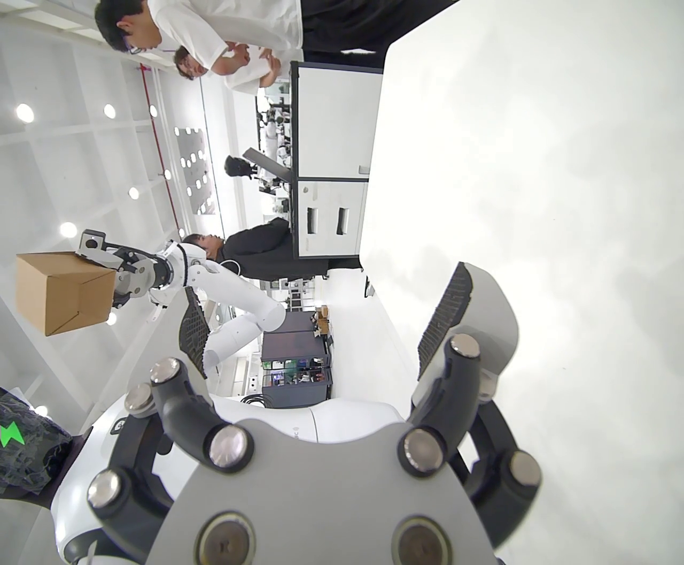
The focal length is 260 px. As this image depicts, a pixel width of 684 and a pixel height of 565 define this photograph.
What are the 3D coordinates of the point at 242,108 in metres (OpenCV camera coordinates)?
(-2.439, -4.653, 7.015)

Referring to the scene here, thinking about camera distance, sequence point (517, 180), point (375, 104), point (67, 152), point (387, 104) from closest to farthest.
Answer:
point (517, 180), point (387, 104), point (375, 104), point (67, 152)

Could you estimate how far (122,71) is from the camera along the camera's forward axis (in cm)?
539.5

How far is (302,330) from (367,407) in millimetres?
5608

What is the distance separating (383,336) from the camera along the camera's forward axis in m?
2.691

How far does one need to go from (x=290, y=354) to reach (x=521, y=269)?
582.7cm

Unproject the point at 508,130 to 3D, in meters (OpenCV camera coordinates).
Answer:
(0.205, -0.165, 0.278)

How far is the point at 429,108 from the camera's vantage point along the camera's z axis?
17.01 inches

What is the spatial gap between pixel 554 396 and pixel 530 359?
0.040m

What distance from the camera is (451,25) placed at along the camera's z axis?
35.5 centimetres

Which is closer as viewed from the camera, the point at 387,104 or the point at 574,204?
the point at 574,204

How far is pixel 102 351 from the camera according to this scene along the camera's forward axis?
5.096 meters

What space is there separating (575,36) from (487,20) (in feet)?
0.476

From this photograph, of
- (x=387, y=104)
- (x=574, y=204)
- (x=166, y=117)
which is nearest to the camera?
(x=574, y=204)

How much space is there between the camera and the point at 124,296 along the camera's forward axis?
420mm

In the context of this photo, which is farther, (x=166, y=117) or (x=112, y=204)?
(x=166, y=117)

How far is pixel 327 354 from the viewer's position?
223.25 inches

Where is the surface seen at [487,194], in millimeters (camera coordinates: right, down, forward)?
(200, -103, 317)

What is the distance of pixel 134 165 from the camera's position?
6060 mm

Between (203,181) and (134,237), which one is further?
(203,181)

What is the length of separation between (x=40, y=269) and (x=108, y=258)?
3.42 inches

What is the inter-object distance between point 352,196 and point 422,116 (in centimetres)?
59.9

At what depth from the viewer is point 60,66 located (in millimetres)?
3954
